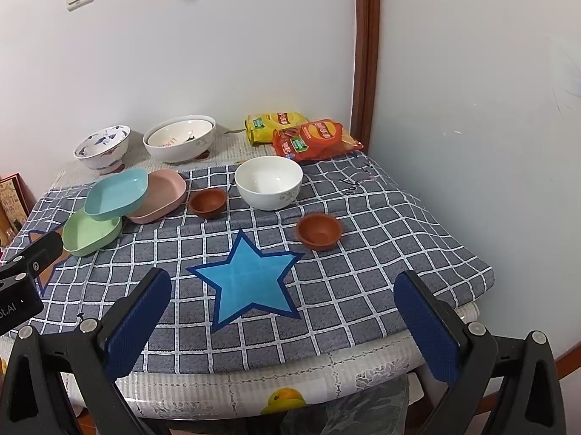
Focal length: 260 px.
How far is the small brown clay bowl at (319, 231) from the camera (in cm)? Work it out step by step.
Physical span ≈ 7.1 cm
Opposite edges: (296, 225), (340, 238)
Apparent span = √((340 − 296)² + (238 − 225)²) = 46 px
Depth = focal length × physical span / apparent span = 260 × 7.1 / 46 = 40.1 cm
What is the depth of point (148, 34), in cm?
54.2
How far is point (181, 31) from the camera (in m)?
0.565
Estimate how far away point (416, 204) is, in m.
0.495
